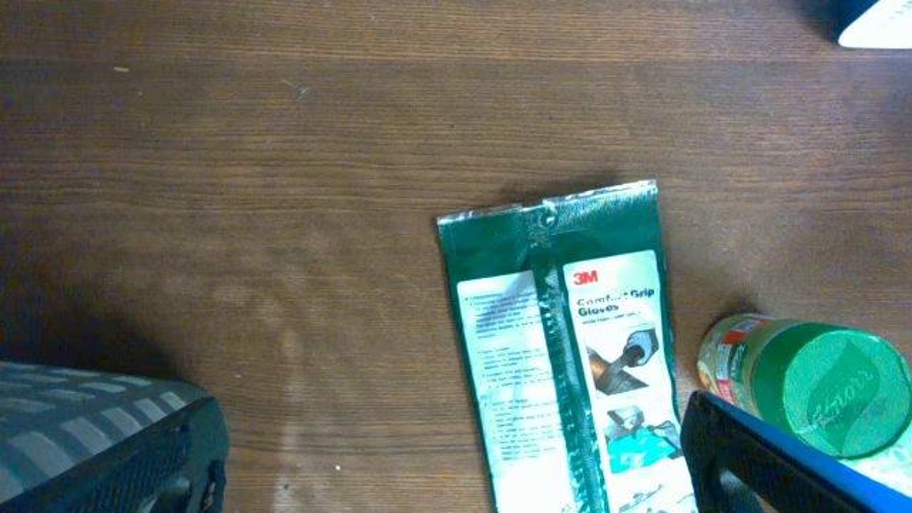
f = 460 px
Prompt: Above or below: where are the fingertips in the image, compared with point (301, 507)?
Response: Above.

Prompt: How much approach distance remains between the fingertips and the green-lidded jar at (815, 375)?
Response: Approximately 10.8 cm.

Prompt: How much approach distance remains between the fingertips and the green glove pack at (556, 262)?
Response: Approximately 19.7 cm.

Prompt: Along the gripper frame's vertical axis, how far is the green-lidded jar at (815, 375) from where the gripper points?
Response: 8.1 cm down.

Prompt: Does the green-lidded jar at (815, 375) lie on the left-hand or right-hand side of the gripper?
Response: Right.

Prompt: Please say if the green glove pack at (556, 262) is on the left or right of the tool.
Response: Right.

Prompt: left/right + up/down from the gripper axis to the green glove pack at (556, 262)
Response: 6.4 cm right, 6.3 cm down.

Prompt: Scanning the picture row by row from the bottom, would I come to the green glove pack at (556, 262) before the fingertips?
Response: No.

